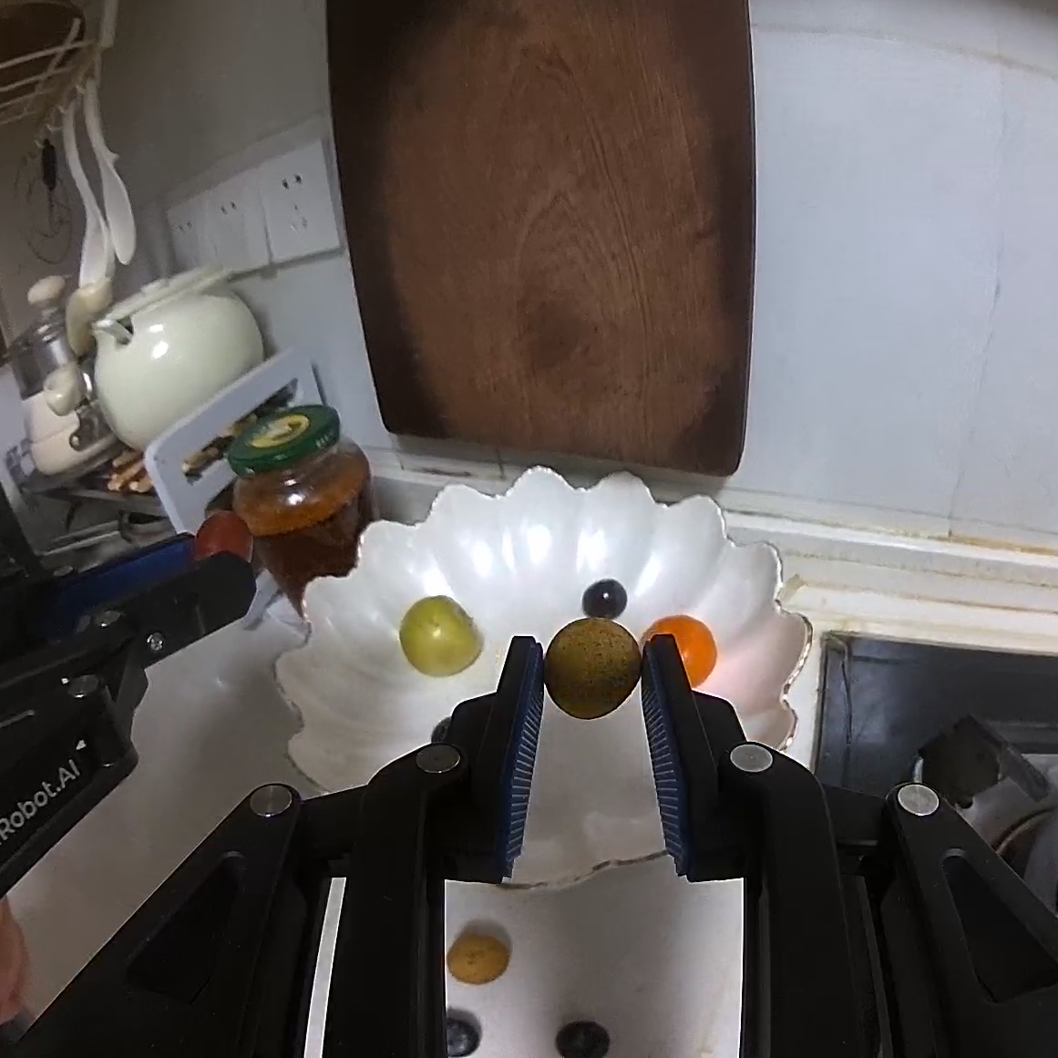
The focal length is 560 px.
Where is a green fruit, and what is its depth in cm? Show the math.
Location: (440, 635)
Edge pixels: (408, 608), (468, 668)
Size in pixels = √((468 - 408)² + (668 - 608)²) = 85 px
Actual size ≈ 5.0 cm
Distance = focal length × actual size / size in pixels = 560 × 5.0 / 85 = 32.9 cm
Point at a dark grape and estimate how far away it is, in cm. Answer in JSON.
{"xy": [604, 599], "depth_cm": 35.2}
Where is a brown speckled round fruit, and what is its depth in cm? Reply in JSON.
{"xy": [593, 669], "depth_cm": 11.8}
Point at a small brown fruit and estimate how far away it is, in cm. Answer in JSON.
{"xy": [479, 956], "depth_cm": 17.7}
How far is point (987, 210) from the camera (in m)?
0.221
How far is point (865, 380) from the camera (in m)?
0.306
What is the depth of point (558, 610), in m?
0.373
